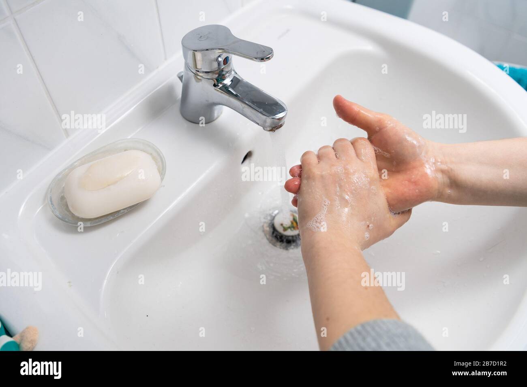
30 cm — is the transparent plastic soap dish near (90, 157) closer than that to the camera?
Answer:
No
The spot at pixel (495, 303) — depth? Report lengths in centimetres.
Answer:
54.6 cm
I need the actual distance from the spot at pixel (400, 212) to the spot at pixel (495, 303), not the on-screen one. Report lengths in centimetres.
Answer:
12.7 cm
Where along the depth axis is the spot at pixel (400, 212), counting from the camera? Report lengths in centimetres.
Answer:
61.0 cm
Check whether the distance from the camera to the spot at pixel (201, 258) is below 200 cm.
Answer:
Yes
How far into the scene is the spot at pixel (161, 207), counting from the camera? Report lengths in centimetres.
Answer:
57.6 cm
